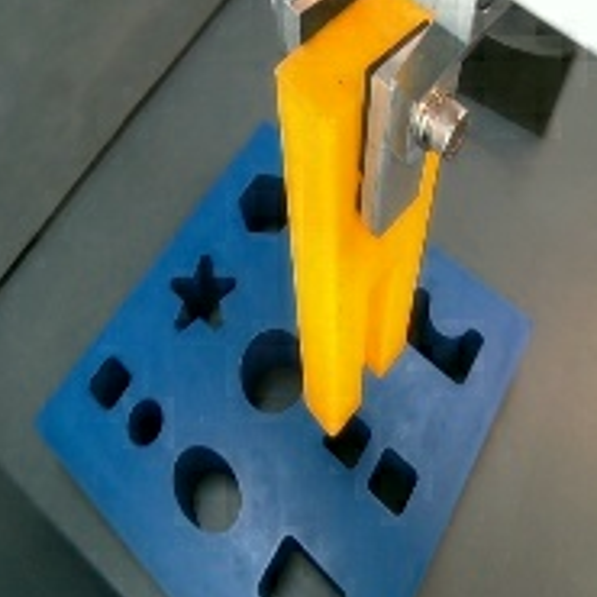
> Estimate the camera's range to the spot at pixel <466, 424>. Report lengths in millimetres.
302 millimetres.
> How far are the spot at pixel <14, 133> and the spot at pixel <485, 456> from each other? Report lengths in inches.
16.1 inches.
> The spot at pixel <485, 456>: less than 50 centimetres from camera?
Yep.
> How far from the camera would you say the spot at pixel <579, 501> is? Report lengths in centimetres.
32.8 centimetres.
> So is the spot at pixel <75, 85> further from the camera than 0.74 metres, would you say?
Nope.
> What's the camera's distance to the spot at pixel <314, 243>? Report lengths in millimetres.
155 millimetres.
